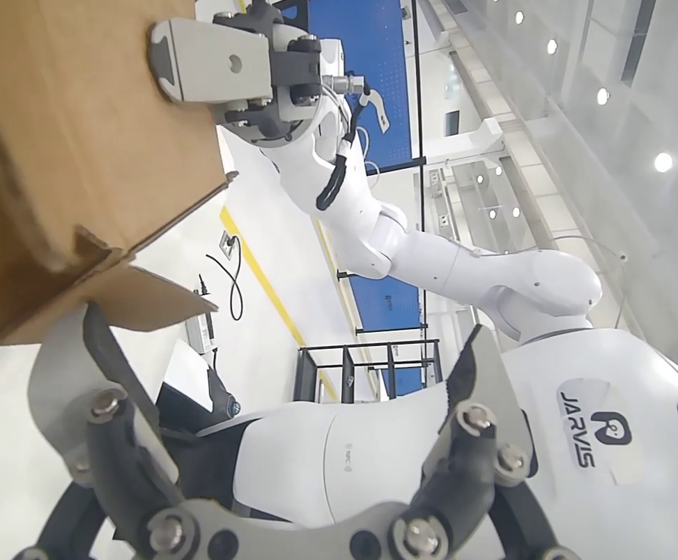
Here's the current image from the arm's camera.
1. Measure how far the spot at column 274, row 302 and the spot at column 104, row 330 are from each other. [m]
2.28 metres
2. What's the extra depth of the spot at column 274, row 302 beyond the spot at column 57, row 203? [m]
2.27 metres
3. Give me the range from the camera to the spot at column 104, row 330. [m]
0.09 metres
4. Need depth of the spot at column 610, row 72 from the camera. [m]
3.96 metres
5. How far off is the spot at column 495, row 182 from whoever took this picture? [m]
5.56 metres
6. depth of the spot at column 476, row 210
[m]
5.56 metres
7. Straight-line distance, the spot at column 57, row 203 to the spot at column 194, row 127? [m]
0.06 metres
8. Please compute the straight-line distance between the spot at column 476, row 210 and the spot at column 610, row 72. [m]
2.19 metres
